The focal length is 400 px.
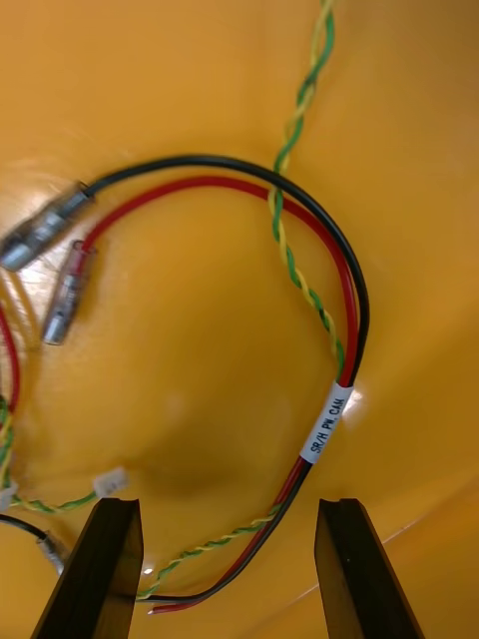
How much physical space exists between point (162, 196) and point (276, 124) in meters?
0.02

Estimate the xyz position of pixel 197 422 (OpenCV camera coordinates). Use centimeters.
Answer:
(-0.8, 2.6, 9.8)

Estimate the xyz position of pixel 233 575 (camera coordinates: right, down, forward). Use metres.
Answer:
(0.001, 0.079, 0.120)

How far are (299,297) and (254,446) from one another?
0.140 ft

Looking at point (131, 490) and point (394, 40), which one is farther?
point (131, 490)

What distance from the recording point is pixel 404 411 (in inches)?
3.72

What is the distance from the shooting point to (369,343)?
0.09 metres

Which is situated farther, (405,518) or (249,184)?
(405,518)

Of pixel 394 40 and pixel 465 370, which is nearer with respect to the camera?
pixel 394 40

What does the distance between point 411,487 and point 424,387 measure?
0.03 metres

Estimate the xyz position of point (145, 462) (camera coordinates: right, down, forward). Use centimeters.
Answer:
(-2.3, 3.8, 10.4)

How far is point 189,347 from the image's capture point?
0.288ft

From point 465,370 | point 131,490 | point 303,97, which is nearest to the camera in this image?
point 303,97

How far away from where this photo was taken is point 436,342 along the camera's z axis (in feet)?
0.28

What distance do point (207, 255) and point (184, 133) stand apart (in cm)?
2.2

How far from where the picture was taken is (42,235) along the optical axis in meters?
0.07

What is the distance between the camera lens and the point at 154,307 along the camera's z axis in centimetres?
8.4

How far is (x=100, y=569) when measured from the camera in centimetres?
7.8

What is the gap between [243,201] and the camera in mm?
73

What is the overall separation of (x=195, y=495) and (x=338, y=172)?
90 millimetres

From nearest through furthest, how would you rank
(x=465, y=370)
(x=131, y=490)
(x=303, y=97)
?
(x=303, y=97)
(x=465, y=370)
(x=131, y=490)

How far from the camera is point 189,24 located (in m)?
0.06
